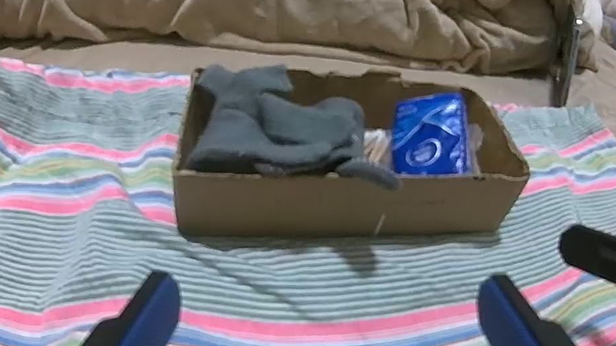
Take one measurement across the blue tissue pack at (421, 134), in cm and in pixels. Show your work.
True span ≈ 6.0 cm
Edge pixels: (391, 136), (469, 133)
Span in the image = sqrt((469 - 391)^2 + (136 - 133)^2) = 78 px
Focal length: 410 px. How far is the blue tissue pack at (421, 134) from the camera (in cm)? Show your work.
Depth = focal length * true span / span in the image = 410 * 6.0 / 78 = 31.5 cm
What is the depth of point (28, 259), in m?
0.241
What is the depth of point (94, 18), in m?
0.485
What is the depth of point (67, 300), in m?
0.220
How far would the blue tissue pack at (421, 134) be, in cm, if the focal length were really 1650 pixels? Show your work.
Depth = focal length * true span / span in the image = 1650 * 6.0 / 78 = 126.9 cm
